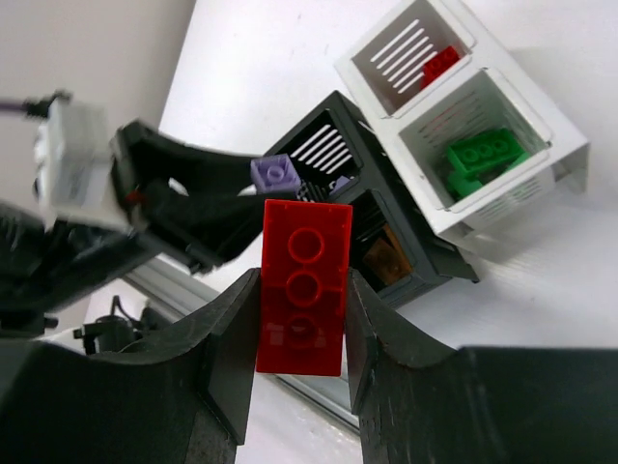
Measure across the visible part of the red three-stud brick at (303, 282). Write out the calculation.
Actual size: about 6.2 cm
Endpoints: (297, 374), (309, 202)
Size in the image = sqrt((309 - 297)^2 + (374 - 202)^2) = 172 px
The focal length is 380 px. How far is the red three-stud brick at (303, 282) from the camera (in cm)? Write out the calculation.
Depth = focal length * actual size / size in the image = 380 * 6.2 / 172 = 13.7 cm
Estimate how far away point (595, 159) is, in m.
0.33
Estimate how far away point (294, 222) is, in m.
0.14
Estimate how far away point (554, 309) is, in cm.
32.6
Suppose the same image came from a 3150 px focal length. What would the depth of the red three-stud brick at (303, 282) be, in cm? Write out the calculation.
Depth = focal length * actual size / size in the image = 3150 * 6.2 / 172 = 113.5 cm
